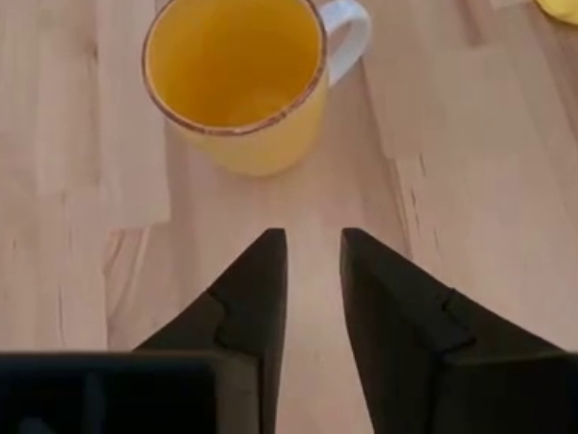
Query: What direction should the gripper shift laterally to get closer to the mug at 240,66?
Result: Left.
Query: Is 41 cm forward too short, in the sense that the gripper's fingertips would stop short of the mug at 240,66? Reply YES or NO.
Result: NO.
